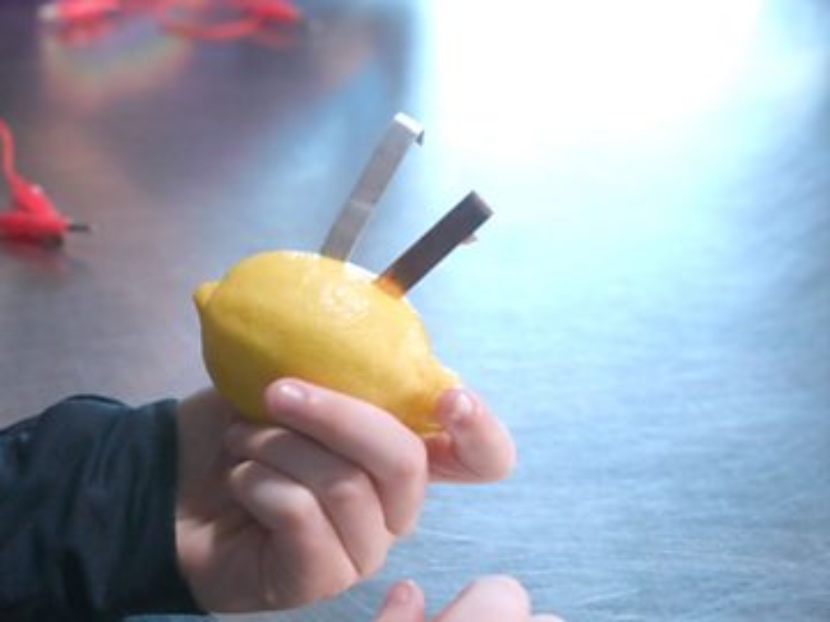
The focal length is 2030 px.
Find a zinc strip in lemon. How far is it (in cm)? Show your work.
Location: (372, 185)
Edge pixels: (330, 256), (411, 118)
Size in the image = √((411 - 330)² + (256 - 118)²) = 160 px
Actual size ≈ 5.5 cm
Distance from the camera = focal length · actual size / size in the image = 2030 · 5.5 / 160 = 69.8 cm
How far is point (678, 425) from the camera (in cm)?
102.5
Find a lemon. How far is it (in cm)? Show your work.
Location: (317, 337)
Edge pixels: (194, 300), (457, 378)
Size in the image = √((457 - 194)² + (378 - 300)²) = 274 px
Actual size ≈ 9.2 cm
Distance from the camera = focal length · actual size / size in the image = 2030 · 9.2 / 274 = 68.2 cm
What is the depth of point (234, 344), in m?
0.690
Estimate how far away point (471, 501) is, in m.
0.949
